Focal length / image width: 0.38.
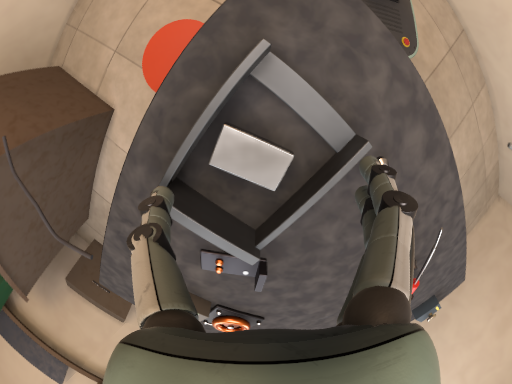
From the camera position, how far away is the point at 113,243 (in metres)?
0.367

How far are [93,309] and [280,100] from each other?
211.8cm

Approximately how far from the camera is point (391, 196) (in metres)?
0.069

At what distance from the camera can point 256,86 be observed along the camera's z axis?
21.5 cm

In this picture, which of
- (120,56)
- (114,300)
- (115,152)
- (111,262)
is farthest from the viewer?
(114,300)

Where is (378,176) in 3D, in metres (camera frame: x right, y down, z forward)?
(0.065, -0.008, 0.088)

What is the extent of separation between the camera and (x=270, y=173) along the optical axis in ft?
0.831

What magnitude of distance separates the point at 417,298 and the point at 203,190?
0.928 m

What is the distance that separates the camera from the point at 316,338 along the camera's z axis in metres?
0.029

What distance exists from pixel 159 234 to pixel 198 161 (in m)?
0.200

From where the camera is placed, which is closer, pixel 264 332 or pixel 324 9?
pixel 264 332

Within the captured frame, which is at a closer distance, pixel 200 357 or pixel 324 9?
pixel 200 357

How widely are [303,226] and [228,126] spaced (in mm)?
204

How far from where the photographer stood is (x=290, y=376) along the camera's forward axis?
0.064 feet

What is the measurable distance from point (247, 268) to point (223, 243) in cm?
13.5

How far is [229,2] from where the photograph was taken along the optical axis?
15.6 cm

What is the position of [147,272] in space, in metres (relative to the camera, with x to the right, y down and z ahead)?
(-0.040, 0.029, 0.059)

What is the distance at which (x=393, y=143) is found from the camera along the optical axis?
24.1 cm

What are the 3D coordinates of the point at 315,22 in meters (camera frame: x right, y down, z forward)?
(0.074, -0.211, 0.167)

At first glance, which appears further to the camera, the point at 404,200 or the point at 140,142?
the point at 140,142

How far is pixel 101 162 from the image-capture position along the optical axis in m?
1.026

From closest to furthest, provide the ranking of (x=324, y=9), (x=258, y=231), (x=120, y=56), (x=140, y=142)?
1. (x=324, y=9)
2. (x=140, y=142)
3. (x=258, y=231)
4. (x=120, y=56)

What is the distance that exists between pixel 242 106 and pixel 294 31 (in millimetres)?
121
